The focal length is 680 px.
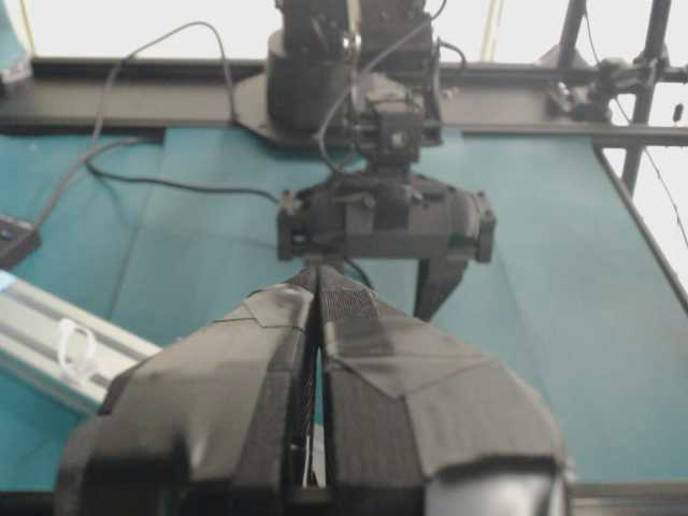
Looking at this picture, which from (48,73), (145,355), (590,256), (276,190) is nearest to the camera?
(145,355)

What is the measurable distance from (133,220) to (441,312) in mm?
299

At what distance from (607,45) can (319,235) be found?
62.1 centimetres

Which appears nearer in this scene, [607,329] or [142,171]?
[607,329]

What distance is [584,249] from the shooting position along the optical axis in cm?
62.6

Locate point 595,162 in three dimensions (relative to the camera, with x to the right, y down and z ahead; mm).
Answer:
(284, -97, 742)

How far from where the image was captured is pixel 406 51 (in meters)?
0.448

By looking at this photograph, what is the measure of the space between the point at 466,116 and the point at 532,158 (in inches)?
4.14

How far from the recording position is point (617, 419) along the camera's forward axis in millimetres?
480

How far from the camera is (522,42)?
146.0cm

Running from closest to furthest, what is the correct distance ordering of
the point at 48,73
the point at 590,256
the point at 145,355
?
the point at 145,355, the point at 590,256, the point at 48,73

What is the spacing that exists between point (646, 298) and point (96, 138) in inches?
22.66

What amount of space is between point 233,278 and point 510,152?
1.154ft

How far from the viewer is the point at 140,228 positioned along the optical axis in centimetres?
63.5

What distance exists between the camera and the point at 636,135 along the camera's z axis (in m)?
0.770

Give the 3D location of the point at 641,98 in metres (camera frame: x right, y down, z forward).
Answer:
(0.365, -0.183, 0.809)

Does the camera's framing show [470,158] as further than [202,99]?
No

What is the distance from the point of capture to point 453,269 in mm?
463

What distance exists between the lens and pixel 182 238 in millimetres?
627

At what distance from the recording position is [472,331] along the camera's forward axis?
543 mm

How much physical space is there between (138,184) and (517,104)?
0.459 meters

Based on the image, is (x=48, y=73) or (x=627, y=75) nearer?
(x=627, y=75)

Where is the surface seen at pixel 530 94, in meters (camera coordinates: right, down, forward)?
(0.248, -0.199, 0.859)
